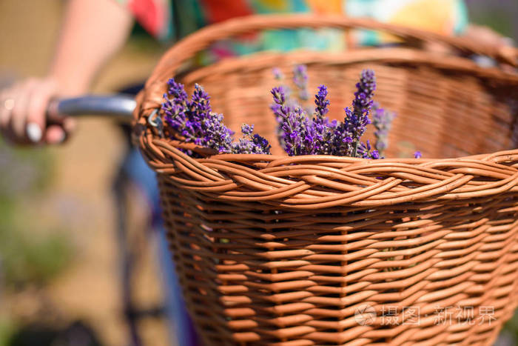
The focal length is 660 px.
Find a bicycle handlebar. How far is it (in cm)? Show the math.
Pixel: (94, 107)
Edge pixels: (47, 108), (135, 106)
Size in pixels = sqrt((135 - 47)**2 + (108 - 106)**2) = 88 px
Real size ~ 10.4 cm
Depth = focal length * real size / size in pixels = 660 * 10.4 / 88 = 78.0 cm
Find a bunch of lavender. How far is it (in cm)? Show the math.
Pixel: (204, 122)
Edge pixels: (163, 98), (268, 152)
Size in pixels = sqrt((268 - 163)**2 + (152 - 98)**2) = 118 px
Real size ~ 11.1 cm
Depth = focal length * real size / size in pixels = 660 * 11.1 / 118 = 62.1 cm
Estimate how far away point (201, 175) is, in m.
0.594
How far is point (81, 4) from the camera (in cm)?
93.7
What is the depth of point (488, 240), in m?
0.634
